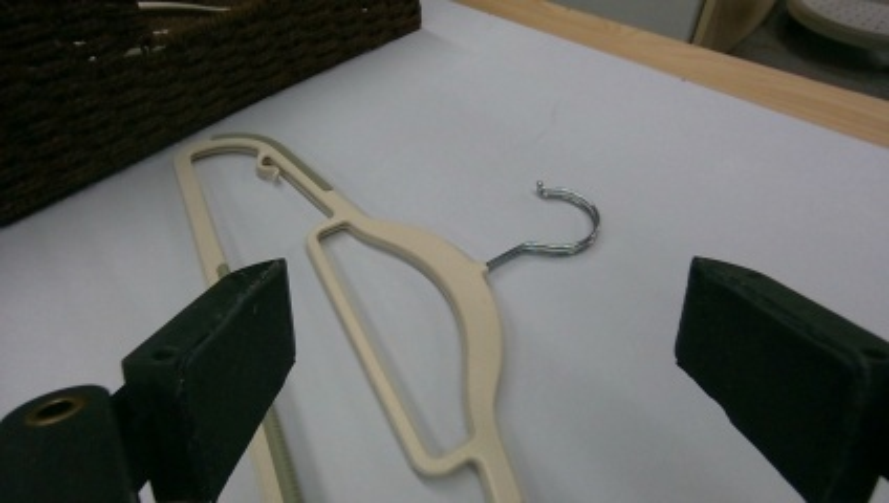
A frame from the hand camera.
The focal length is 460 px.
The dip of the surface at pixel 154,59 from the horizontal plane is 87°.
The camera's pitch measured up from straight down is 40°.
